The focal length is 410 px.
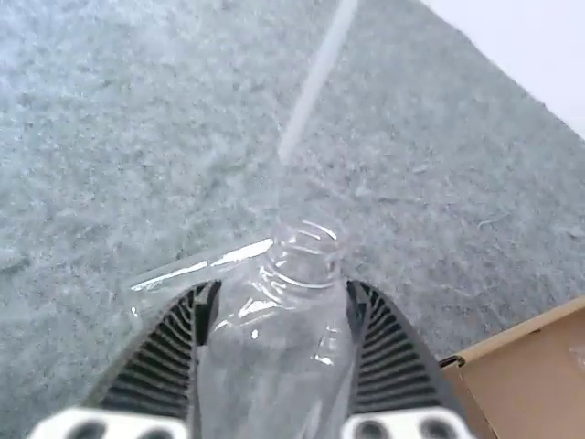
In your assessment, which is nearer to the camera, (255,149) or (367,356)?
(367,356)

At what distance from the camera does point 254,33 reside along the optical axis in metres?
0.354

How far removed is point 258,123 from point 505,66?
0.267 metres

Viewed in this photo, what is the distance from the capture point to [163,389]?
0.083 metres

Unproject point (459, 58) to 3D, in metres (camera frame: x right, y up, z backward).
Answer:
(0.160, 0.149, -0.392)

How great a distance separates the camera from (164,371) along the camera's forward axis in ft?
0.286

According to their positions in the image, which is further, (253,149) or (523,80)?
(523,80)

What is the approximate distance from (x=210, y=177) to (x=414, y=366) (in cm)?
19.8

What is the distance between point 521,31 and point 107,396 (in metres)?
0.444

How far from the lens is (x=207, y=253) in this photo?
0.771ft

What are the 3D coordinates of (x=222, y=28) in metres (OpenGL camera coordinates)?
(-0.055, 0.158, -0.349)

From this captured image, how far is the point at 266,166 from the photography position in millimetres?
277

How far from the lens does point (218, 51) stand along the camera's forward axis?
332mm

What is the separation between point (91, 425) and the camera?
70 mm

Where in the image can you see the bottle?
(297, 251)

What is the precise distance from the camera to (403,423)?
7.3cm
